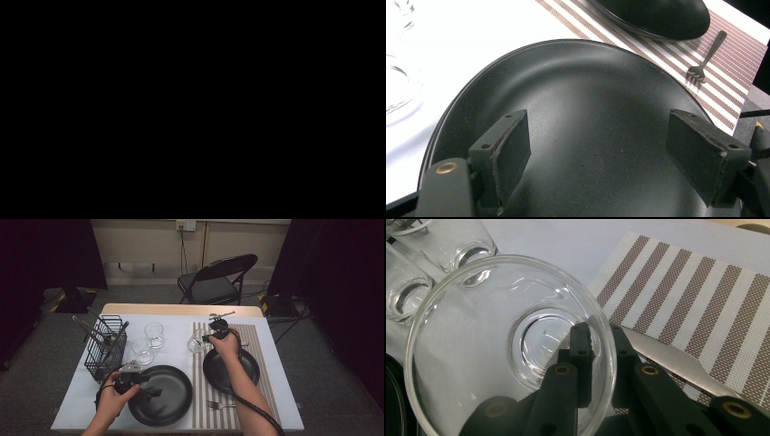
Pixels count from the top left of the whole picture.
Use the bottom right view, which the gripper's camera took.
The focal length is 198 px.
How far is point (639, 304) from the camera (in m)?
0.184
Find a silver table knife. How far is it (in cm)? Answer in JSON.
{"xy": [675, 362], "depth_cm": 15.8}
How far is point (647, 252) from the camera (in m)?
0.205
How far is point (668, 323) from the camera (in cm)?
17.3
